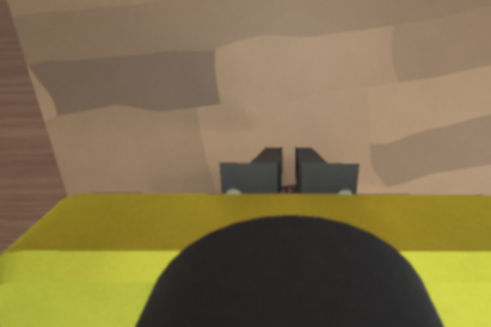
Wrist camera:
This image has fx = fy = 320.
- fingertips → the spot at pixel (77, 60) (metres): 0.115
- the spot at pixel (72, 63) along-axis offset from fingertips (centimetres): 2.5
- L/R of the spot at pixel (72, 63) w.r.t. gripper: left
